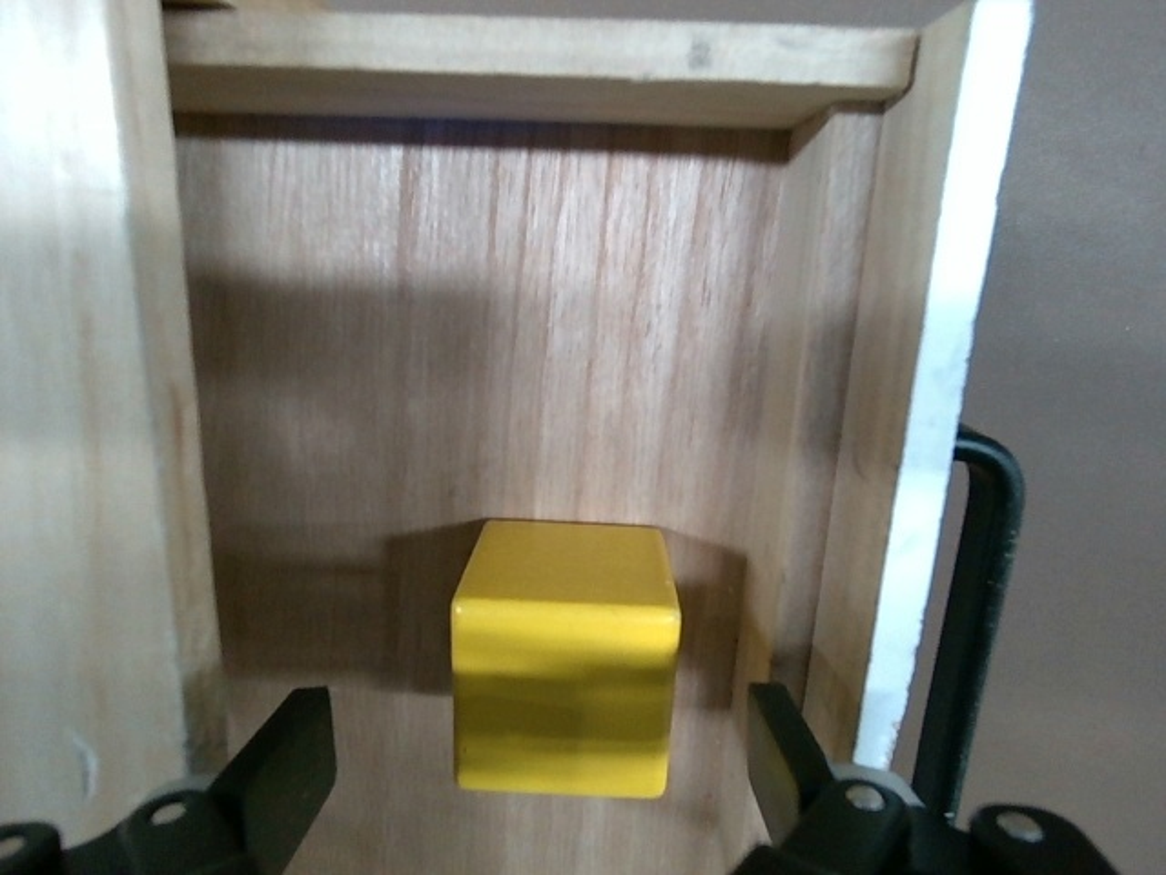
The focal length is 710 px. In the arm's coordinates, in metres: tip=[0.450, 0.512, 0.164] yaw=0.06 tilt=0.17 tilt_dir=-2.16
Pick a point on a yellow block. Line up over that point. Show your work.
Yellow block: at (567, 657)
Where the gripper would land: (541, 697)
Gap right in the image ≈ 0.008 m
Gap up in the image ≈ 0.022 m
Image right, in the arm's axes = (cos(yaw), sin(yaw)) = (cos(0.06), sin(0.06)) = (0.998, 0.060)
Image up, in the arm's axes = (-sin(yaw), cos(yaw)) = (-0.060, 0.998)
Move = gap right × image right + gap up × image up = 0.008 × (0.998, 0.060) + 0.022 × (-0.060, 0.998) = (0.007, 0.022) m
Goal = tip + move = (0.450, 0.512) + (0.007, 0.022) = (0.457, 0.534) m
Distance to move = √(0.007² + 0.022²) = 0.023 m
Already lined up (within 0.02 m)? 0.023 ≥ 0.02, so no
